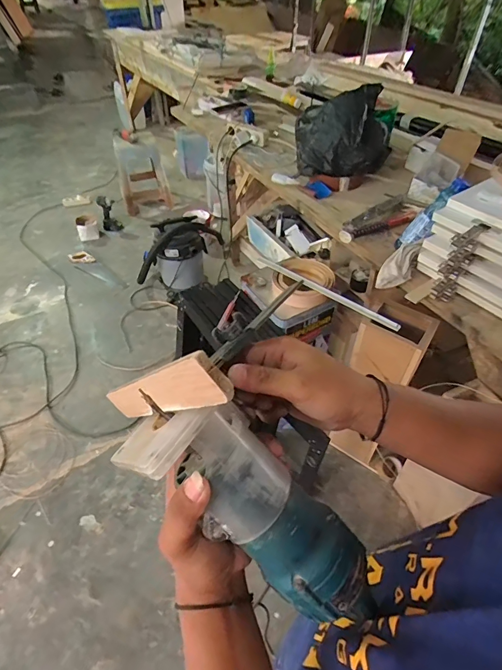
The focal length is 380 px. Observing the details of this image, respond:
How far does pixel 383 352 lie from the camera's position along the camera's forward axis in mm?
1093

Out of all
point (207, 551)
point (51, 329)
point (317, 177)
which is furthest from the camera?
point (51, 329)

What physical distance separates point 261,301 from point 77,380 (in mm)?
1122

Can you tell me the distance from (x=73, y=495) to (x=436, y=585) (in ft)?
4.676

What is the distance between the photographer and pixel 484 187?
854 millimetres

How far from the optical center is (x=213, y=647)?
27.4cm

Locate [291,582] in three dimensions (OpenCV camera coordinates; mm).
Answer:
(30, 183, 281)

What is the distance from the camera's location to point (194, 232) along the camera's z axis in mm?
2026

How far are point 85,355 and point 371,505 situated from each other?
148.0 cm

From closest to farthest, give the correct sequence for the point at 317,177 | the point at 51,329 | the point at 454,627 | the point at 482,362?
the point at 454,627 → the point at 482,362 → the point at 317,177 → the point at 51,329

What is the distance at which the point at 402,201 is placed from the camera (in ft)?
4.180

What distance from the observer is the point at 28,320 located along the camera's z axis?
209.6 cm

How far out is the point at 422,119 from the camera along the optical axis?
62.77 inches

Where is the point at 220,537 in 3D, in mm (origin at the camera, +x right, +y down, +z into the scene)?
(-22, 144, 271)

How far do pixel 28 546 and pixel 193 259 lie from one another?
4.774 ft

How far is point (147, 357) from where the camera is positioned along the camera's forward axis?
1.990 metres

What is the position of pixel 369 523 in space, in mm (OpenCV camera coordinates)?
(440, 699, 1418)

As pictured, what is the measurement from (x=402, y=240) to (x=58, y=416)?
1536 millimetres

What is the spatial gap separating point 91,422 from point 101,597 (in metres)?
0.665

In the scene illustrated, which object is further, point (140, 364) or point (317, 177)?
point (140, 364)

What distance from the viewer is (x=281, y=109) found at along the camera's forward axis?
5.974 feet

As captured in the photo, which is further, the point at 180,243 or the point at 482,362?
the point at 180,243

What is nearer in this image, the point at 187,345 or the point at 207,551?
the point at 207,551
